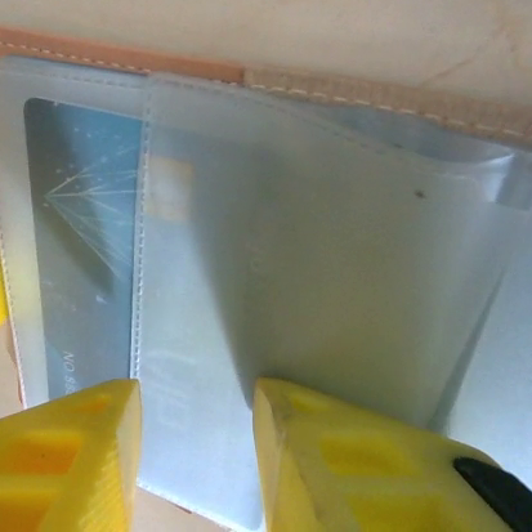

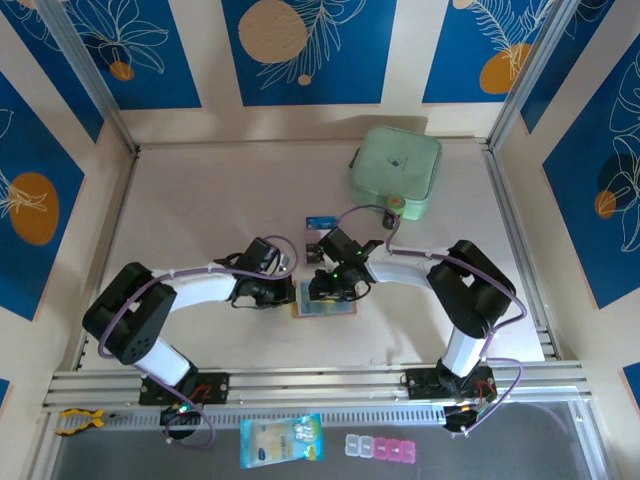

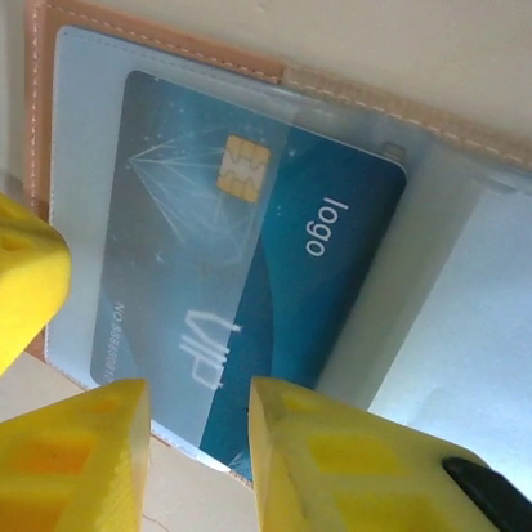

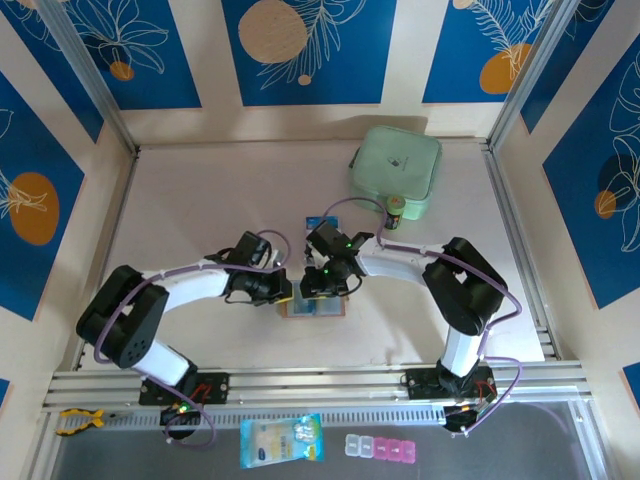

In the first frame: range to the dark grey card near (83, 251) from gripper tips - 3.7cm
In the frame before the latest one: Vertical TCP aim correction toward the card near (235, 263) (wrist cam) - up
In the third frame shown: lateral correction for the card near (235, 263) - right 0.7cm
